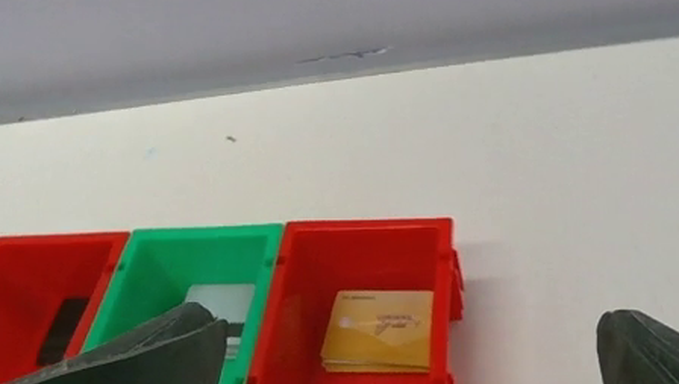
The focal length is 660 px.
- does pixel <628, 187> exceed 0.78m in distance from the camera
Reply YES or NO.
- NO.
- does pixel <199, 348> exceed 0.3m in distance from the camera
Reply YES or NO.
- NO.
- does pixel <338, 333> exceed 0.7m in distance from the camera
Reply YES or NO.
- NO.
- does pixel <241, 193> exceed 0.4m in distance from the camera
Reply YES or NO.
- YES.
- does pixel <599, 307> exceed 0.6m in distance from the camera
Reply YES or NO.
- NO.
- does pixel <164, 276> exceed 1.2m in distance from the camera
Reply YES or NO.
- NO.
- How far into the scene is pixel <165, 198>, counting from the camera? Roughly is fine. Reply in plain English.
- That's 0.64m.
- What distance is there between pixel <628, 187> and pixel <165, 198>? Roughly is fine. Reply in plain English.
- About 0.41m.
